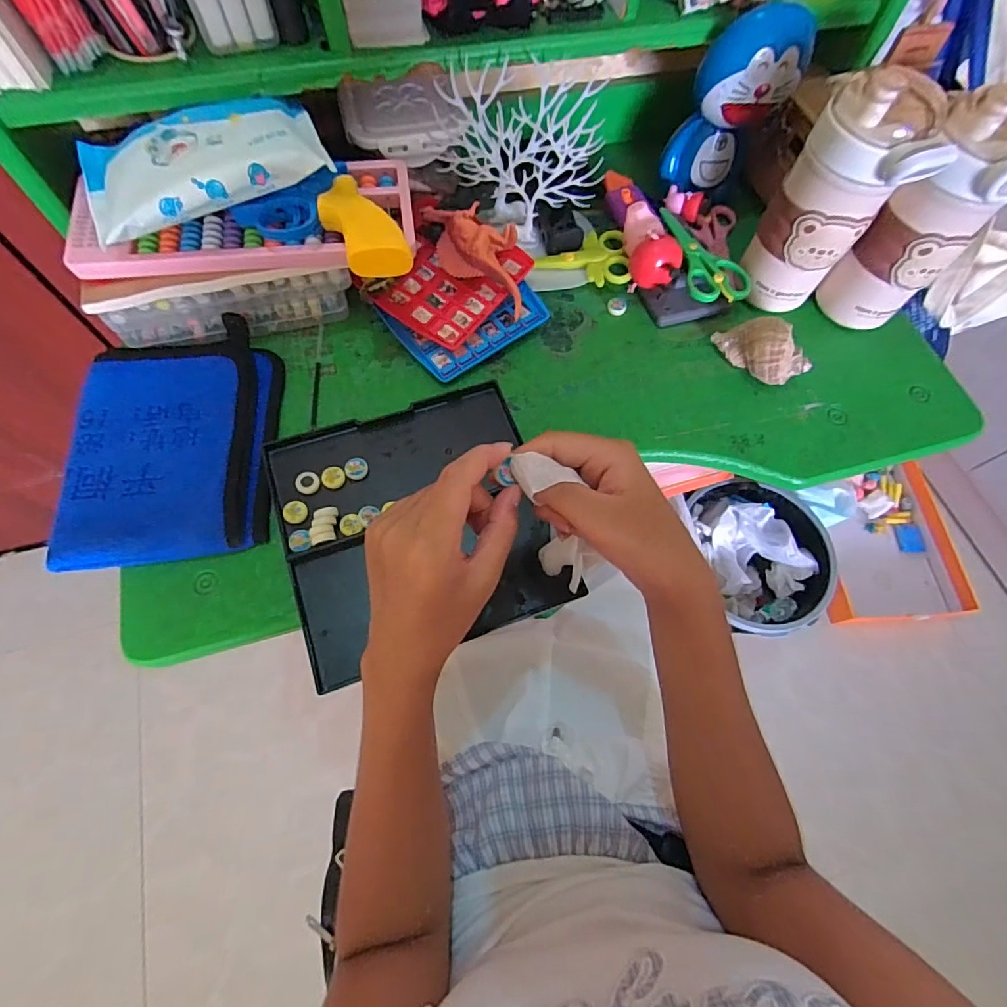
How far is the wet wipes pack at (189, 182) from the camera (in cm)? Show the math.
Edges: (87, 198), (315, 126)
True size parallel to the image plane ≈ 17.2 cm
Size in the image = √((315 − 87)² + (198 − 126)²) = 239 px
Focal length ≈ 500 px
Distance from the camera = focal length × true size / size in the image = 500 × 17.2 / 239 = 36.0 cm
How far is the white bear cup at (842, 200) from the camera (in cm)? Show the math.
Edges: (742, 266), (935, 83)
True size parallel to the image plane ≈ 22.2 cm
Size in the image = √((935 − 742)² + (266 − 83)²) = 266 px
Distance from the camera = focal length × true size / size in the image = 500 × 22.2 / 266 = 41.7 cm
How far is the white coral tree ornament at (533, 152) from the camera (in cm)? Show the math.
Edges: (505, 60), (505, 223)
True size parallel to the image plane ≈ 14.9 cm
Size in the image = 223 − 60 = 163 px
Distance from the camera = focal length × true size / size in the image = 500 × 14.9 / 163 = 45.7 cm
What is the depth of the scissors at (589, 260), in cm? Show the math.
Edges: (534, 269), (627, 258)
True size parallel to the image plane ≈ 9.3 cm
Size in the image = √((627 − 534)² + (269 − 258)²) = 94 px
Distance from the camera = focal length × true size / size in the image = 500 × 9.3 / 94 = 49.5 cm
